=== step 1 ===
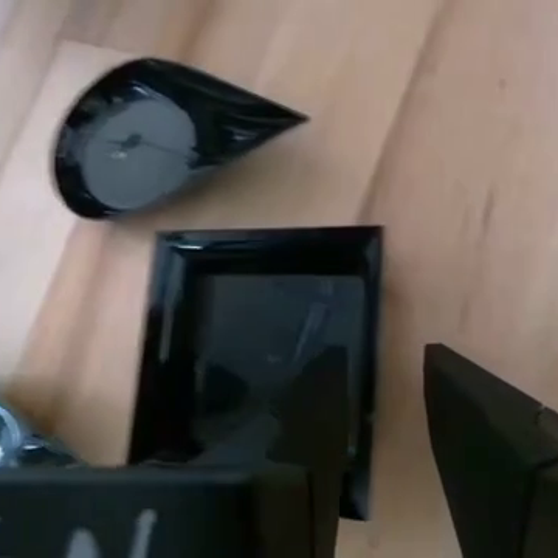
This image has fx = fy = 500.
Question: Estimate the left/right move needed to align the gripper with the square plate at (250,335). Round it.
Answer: 3 centimetres left.

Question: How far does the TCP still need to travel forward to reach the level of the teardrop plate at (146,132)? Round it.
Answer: 6 centimetres.

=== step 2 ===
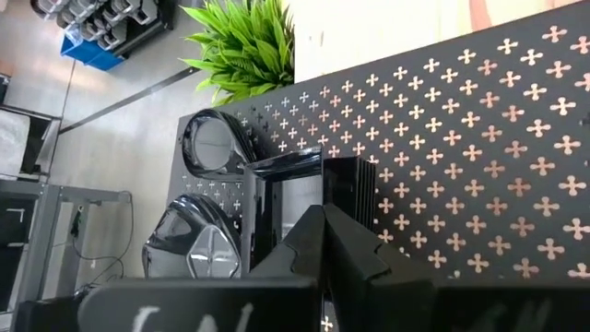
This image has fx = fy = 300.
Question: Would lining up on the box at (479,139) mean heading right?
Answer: Yes.

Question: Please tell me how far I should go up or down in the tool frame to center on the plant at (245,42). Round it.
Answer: 7 centimetres up.

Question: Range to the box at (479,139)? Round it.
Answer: 14 centimetres.

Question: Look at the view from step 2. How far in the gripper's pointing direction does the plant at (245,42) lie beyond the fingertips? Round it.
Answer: 19 centimetres.

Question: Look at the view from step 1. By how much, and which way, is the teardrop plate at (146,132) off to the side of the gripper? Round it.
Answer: 7 centimetres left.

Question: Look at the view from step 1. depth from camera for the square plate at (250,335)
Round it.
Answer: 13 centimetres.

